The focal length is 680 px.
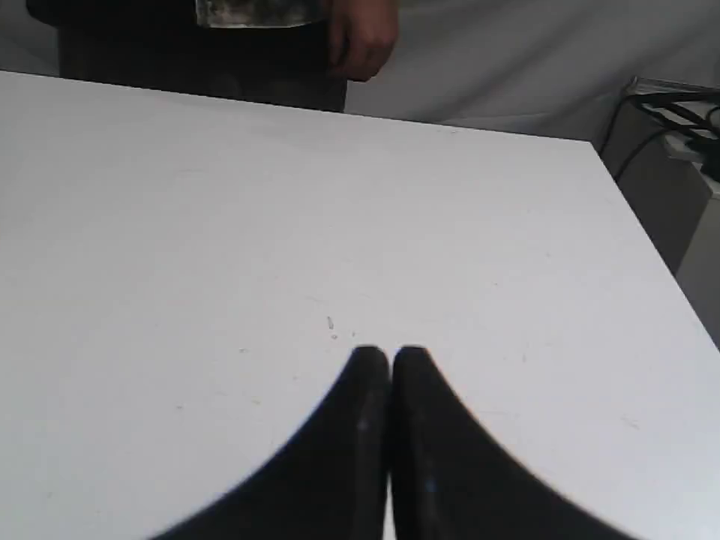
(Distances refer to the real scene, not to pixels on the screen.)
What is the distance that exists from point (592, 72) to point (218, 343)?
79.8 cm

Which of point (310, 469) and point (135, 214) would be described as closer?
point (310, 469)

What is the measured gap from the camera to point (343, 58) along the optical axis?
22.63 inches

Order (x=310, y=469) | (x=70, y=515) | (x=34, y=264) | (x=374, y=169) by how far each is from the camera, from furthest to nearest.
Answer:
1. (x=374, y=169)
2. (x=34, y=264)
3. (x=70, y=515)
4. (x=310, y=469)

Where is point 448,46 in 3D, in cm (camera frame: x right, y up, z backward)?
(12.0, 30.6, -91.2)

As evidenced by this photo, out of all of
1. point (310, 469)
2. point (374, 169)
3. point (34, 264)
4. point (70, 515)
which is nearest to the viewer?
point (310, 469)

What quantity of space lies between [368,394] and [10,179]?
0.390 m

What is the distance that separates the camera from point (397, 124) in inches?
22.12

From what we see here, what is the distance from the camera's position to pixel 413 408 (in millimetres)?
92

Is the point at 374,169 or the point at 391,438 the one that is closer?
the point at 391,438

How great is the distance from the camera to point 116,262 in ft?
1.187

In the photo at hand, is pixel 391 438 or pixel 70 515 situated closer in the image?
pixel 391 438

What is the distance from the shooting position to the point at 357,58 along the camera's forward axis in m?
0.558

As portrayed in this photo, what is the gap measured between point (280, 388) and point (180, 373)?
0.044 m

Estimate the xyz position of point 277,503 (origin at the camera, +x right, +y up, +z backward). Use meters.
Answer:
(-0.008, -0.023, -0.068)

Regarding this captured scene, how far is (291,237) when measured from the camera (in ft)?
1.318

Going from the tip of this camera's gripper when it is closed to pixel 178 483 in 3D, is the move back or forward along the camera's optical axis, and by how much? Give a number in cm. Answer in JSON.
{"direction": "forward", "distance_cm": 13.5}

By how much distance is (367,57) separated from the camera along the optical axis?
0.561 metres

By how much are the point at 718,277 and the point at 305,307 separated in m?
0.627

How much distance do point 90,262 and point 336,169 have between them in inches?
7.24

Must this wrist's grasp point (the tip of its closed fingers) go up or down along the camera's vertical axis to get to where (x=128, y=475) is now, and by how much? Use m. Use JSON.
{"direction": "down", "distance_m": 0.052}

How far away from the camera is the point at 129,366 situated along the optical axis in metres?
0.302

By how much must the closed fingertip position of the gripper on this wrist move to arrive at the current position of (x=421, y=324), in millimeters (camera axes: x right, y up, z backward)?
(26, -5, -226)

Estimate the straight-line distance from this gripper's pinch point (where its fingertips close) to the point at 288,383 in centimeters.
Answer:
18.8

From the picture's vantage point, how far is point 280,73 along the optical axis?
2.073 feet

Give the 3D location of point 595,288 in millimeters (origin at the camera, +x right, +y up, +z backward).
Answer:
(137, -11, -394)

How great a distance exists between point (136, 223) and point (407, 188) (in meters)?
0.179
